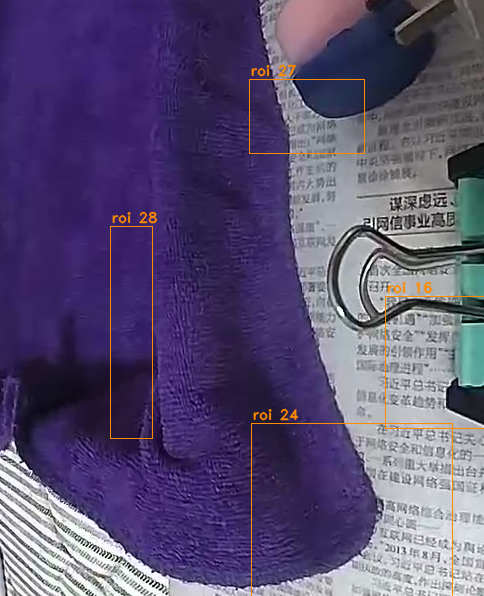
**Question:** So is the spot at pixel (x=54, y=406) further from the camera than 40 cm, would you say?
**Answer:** nope

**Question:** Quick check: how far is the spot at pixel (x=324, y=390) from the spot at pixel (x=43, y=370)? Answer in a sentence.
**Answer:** The estimated distance from the spot at pixel (x=43, y=370) to the spot at pixel (x=324, y=390) is 15.2 cm.

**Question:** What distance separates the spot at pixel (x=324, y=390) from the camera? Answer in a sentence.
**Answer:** The camera depth at the spot at pixel (x=324, y=390) is 14.5 cm.

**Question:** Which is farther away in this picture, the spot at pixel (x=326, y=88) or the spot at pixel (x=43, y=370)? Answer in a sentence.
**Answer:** In terms of distance to the camera, between the spot at pixel (x=326, y=88) and the spot at pixel (x=43, y=370) the larger belongs to the spot at pixel (x=43, y=370).

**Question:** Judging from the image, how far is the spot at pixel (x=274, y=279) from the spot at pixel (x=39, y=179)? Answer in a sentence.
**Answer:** Measured point to point, the spot at pixel (x=274, y=279) and the spot at pixel (x=39, y=179) are 15.9 cm apart.

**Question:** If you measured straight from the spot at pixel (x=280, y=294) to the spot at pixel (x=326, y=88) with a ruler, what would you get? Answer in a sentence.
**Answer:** The actual distance between the spot at pixel (x=280, y=294) and the spot at pixel (x=326, y=88) is close to 5.4 cm.

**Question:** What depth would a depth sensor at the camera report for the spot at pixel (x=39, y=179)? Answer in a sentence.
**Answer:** The spot at pixel (x=39, y=179) is at a depth of 25.7 cm.

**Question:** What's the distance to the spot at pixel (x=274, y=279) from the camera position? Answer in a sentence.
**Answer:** The camera is separated from the spot at pixel (x=274, y=279) by 15.0 cm.

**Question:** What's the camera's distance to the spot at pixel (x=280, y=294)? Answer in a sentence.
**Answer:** Looking through the camera, the spot at pixel (x=280, y=294) is about 14.9 cm away.

